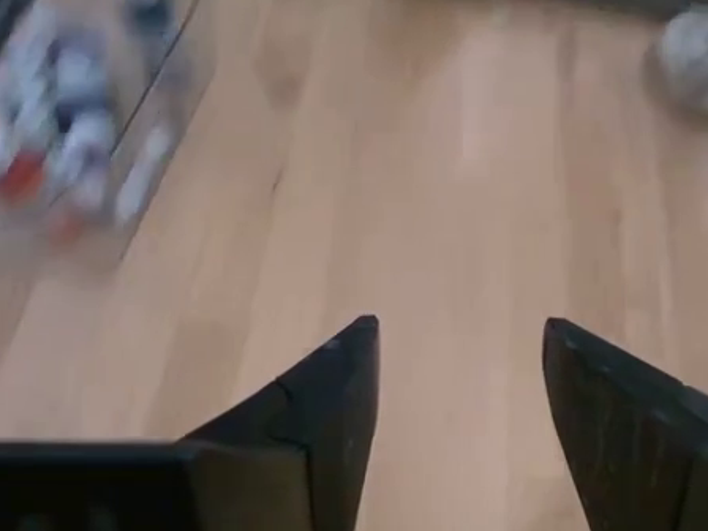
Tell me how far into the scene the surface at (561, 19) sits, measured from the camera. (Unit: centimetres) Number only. 51.7
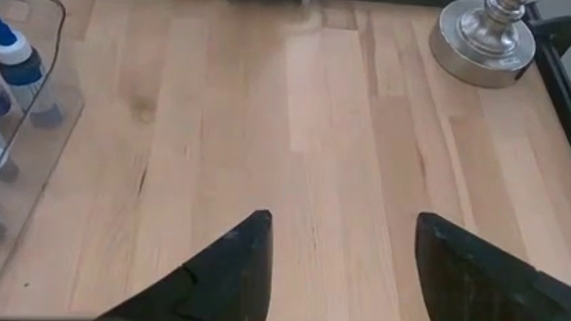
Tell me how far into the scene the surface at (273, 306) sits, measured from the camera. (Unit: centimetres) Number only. 38.2
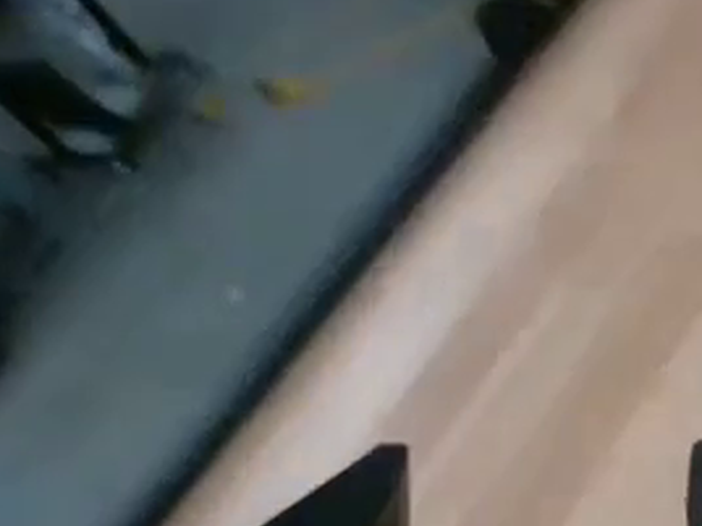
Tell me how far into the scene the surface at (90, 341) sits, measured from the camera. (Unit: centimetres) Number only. 262.3
